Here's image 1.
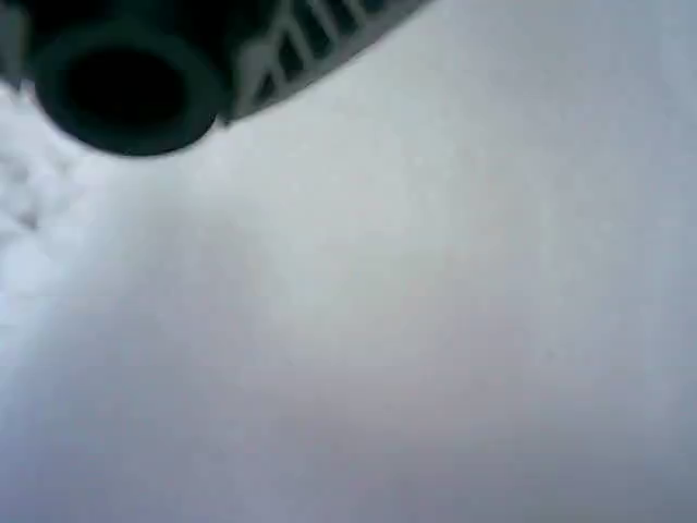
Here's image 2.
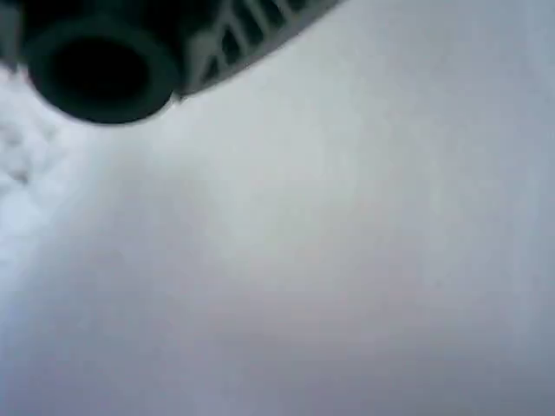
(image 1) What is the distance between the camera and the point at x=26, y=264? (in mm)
184 millimetres
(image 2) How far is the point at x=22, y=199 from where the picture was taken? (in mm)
181 millimetres
